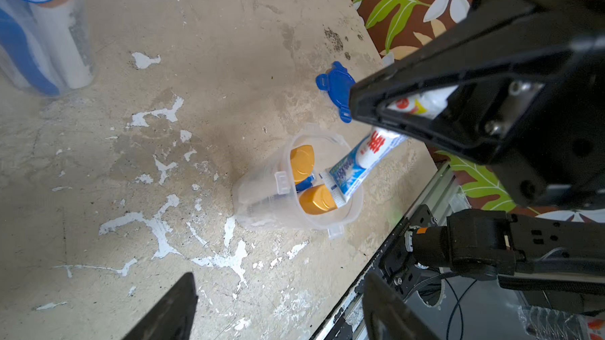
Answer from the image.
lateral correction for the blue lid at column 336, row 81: Right.
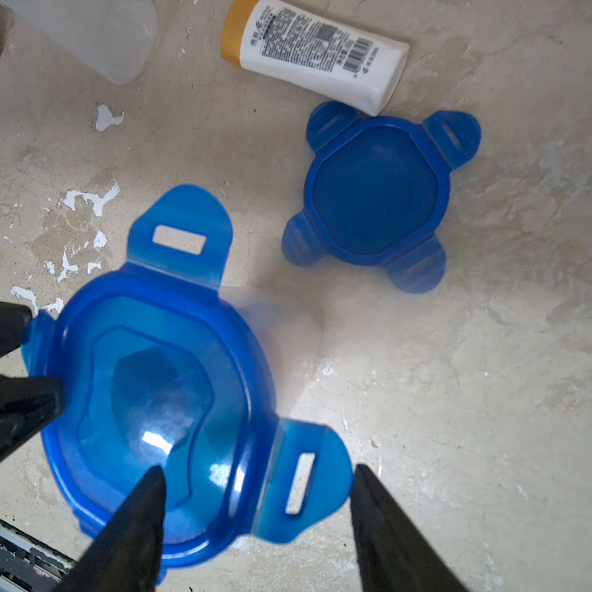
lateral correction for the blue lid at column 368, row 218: Right.
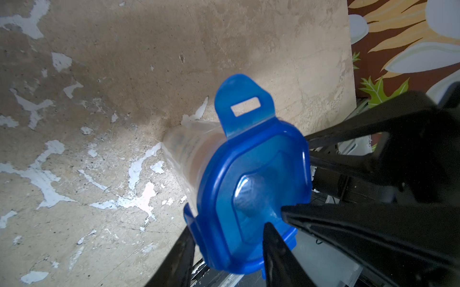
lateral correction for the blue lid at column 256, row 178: Right.
